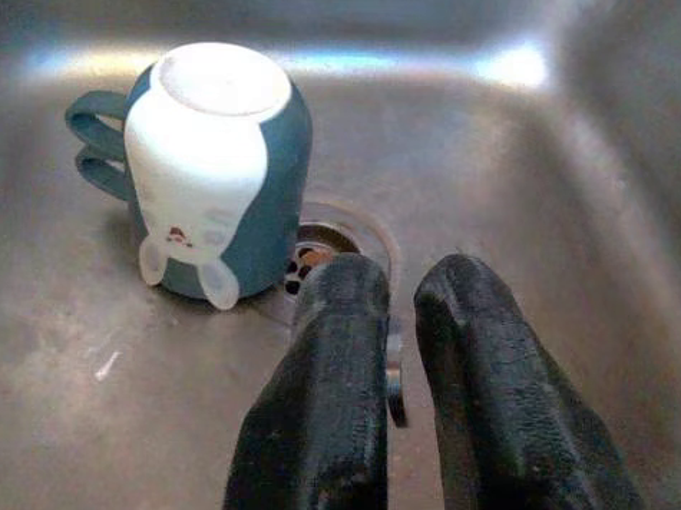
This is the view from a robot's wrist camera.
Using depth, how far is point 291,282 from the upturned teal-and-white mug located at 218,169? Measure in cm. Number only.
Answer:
9.2
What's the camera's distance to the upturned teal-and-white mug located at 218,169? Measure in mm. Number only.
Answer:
217
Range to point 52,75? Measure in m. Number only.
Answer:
0.308
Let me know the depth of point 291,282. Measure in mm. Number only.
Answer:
294
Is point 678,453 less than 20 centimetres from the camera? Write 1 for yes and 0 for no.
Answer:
0
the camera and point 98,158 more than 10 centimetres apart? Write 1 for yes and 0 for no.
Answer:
1
